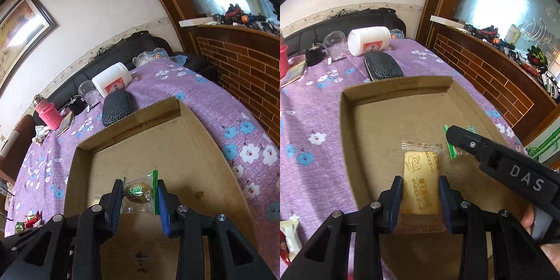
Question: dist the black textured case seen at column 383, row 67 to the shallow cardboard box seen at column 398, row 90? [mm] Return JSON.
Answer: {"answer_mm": 67}

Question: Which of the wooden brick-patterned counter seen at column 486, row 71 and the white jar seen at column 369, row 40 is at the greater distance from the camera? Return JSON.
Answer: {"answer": "wooden brick-patterned counter"}

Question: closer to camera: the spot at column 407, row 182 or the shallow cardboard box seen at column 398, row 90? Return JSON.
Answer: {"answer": "spot at column 407, row 182"}

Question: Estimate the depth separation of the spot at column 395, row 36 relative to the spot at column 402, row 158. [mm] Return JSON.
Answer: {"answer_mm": 645}

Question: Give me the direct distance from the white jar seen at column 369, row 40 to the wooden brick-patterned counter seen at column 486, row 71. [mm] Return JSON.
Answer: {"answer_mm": 724}

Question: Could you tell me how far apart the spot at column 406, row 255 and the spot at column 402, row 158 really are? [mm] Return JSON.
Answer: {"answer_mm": 118}

